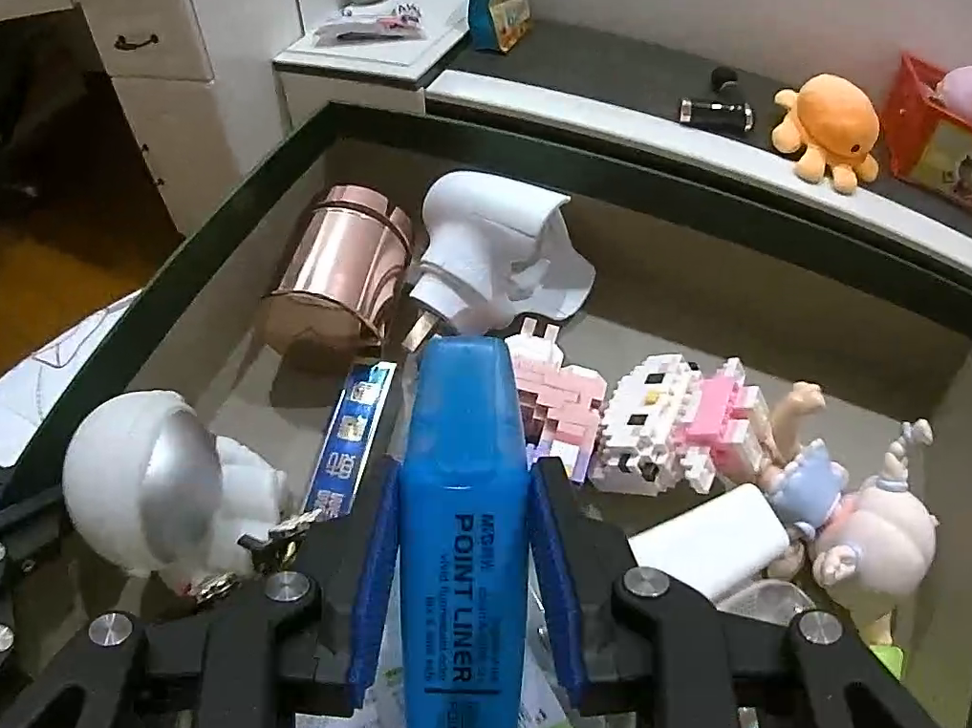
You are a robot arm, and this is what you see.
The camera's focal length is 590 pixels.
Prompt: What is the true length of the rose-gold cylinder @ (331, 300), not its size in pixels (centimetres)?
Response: The span of the rose-gold cylinder @ (331, 300) along its longest direction is 6.1 cm.

